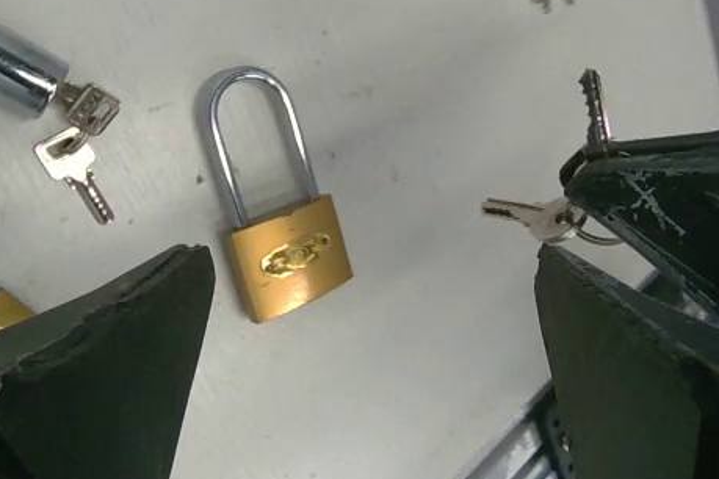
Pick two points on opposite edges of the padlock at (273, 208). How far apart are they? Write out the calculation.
Physical span ≈ 11.6 cm
Opposite edges: (230, 69), (304, 304)
Span in pixels = √((304 − 230)² + (304 − 69)²) = 246 px
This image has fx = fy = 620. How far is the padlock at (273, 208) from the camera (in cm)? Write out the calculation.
Distance = focal length × physical span ÷ span in pixels = 620 × 11.6 ÷ 246 = 29.2 cm
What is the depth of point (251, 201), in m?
0.293
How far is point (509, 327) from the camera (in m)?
0.403
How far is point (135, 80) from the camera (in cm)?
26.1
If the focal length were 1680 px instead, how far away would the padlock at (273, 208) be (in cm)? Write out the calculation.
Distance = focal length × physical span ÷ span in pixels = 1680 × 11.6 ÷ 246 = 79.2 cm
